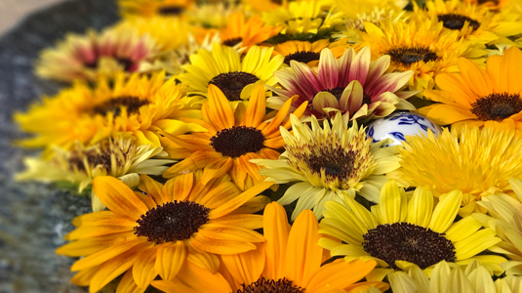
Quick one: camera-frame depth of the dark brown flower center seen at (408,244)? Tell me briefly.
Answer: Maybe 59.0 centimetres.
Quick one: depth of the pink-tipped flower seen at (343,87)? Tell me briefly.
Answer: Maybe 69.0 centimetres.
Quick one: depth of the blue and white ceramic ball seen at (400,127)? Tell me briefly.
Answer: Maybe 65.5 centimetres.
